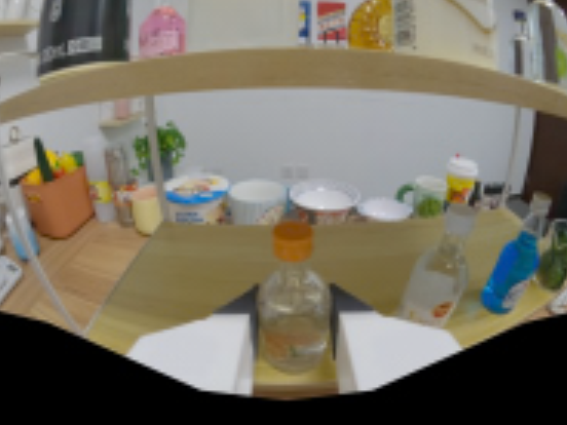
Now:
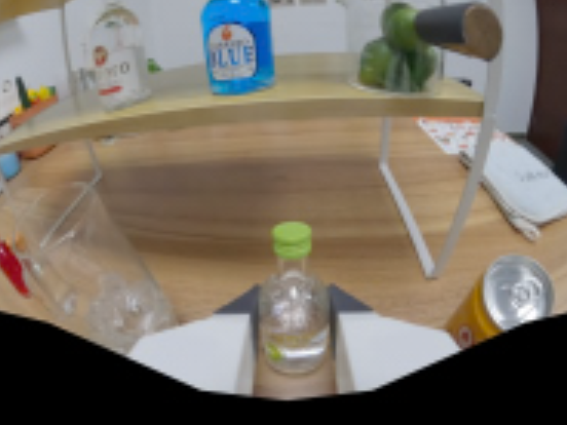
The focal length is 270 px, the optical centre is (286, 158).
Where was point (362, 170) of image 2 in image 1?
hidden
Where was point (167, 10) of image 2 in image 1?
hidden
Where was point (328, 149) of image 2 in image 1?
hidden
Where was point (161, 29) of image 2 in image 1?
hidden
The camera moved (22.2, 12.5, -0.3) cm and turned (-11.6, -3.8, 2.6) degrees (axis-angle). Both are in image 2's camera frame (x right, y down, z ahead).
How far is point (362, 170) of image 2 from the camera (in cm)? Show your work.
Match in image 1: hidden, so can't triangulate
Depth by eye ≈ 36.4 cm
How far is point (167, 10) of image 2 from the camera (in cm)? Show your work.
Match in image 1: hidden, so can't triangulate
Depth by eye ≈ 166.7 cm
